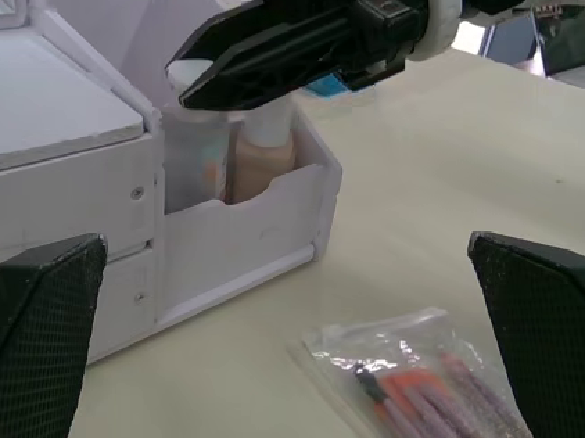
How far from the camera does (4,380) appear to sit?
0.196 ft

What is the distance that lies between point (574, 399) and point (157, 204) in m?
0.174

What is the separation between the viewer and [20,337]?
0.063 metres

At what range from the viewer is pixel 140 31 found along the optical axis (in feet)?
1.148

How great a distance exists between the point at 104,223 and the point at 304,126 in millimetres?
134

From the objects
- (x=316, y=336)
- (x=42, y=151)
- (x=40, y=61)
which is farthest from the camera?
(x=316, y=336)

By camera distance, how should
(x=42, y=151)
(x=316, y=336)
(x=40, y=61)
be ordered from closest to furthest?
(x=42, y=151), (x=40, y=61), (x=316, y=336)

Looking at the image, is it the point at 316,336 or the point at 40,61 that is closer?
the point at 40,61

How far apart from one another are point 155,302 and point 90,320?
169 mm

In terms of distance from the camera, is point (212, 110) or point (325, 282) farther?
point (325, 282)

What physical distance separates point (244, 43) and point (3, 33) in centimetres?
13.2

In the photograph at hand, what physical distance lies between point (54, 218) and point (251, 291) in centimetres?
14.0

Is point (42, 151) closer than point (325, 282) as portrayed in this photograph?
Yes

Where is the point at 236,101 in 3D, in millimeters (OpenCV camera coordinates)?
(-24, -49, 224)

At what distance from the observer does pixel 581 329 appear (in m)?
0.075

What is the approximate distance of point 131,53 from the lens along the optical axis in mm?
355

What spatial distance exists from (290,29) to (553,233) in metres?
0.267

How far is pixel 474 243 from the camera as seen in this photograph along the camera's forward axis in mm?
105

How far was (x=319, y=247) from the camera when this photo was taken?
32.7 cm

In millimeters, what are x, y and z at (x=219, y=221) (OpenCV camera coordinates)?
(-36, 1, 265)

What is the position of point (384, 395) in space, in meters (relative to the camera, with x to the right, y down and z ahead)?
(0.041, 0.080, 0.257)

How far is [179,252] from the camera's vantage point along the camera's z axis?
10.12 inches

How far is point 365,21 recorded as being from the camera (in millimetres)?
210
